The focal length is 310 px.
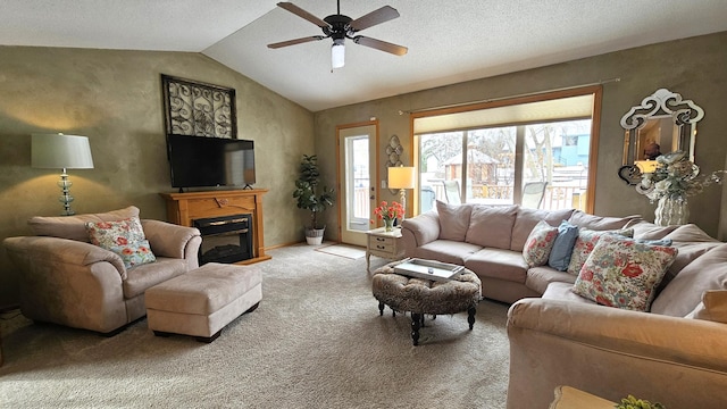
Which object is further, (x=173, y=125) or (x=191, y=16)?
(x=173, y=125)

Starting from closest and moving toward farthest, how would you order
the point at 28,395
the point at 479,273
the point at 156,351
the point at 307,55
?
the point at 28,395, the point at 156,351, the point at 479,273, the point at 307,55

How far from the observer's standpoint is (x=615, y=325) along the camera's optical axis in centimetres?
116

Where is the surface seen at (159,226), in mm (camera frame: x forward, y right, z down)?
(3281, -2151, 234)

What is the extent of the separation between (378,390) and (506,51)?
347 centimetres

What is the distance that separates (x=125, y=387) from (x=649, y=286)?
3165 millimetres

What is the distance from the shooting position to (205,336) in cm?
238

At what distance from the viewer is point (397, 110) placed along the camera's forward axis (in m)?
4.78

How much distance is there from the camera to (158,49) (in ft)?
12.8

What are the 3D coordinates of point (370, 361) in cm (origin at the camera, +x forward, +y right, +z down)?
(215, 5, 109)

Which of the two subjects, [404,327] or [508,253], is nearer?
[404,327]

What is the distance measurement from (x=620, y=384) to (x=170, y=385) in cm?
233

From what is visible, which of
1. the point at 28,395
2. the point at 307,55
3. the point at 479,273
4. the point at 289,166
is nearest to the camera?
the point at 28,395

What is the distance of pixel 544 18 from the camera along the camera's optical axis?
2811mm

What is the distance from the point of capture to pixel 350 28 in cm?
235

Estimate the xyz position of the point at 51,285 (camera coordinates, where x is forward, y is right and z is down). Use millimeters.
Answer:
(2527, -2533, 660)

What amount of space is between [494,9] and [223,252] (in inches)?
171

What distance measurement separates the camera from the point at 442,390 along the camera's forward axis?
1.87 m

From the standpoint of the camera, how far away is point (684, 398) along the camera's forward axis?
105 centimetres

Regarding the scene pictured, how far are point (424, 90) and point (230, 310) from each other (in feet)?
12.2

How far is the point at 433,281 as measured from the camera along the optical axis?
8.14 ft

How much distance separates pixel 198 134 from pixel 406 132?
2.98 m

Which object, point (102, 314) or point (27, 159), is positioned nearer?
point (102, 314)
